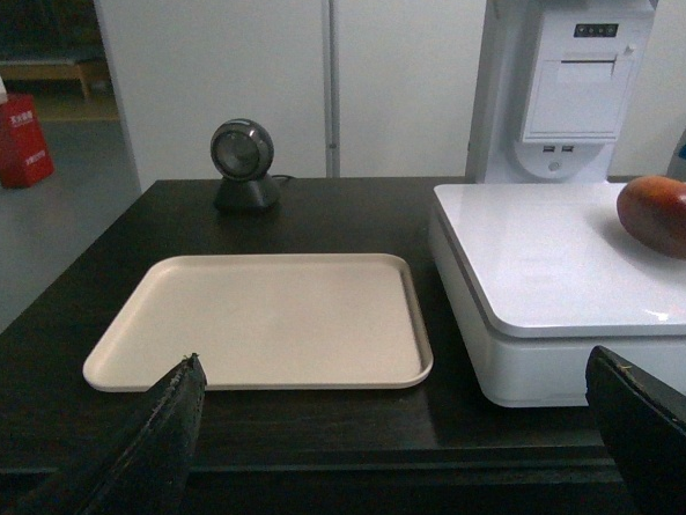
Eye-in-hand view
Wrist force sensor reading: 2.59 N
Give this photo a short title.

Empty tray beside a white machine

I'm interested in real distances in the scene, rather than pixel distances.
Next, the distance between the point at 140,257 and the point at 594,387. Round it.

Approximately 0.59m

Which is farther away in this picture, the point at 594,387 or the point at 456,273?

The point at 456,273

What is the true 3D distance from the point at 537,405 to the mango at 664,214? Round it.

Approximately 0.19m

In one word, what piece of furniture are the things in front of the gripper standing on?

Table

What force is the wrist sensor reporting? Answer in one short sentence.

The wrist sensor reports a force of 2.59 N.

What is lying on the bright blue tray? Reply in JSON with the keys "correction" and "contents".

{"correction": "The tray is beige, not bright blue.", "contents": "nothing"}

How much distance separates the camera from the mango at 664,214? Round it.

Approximately 0.37m

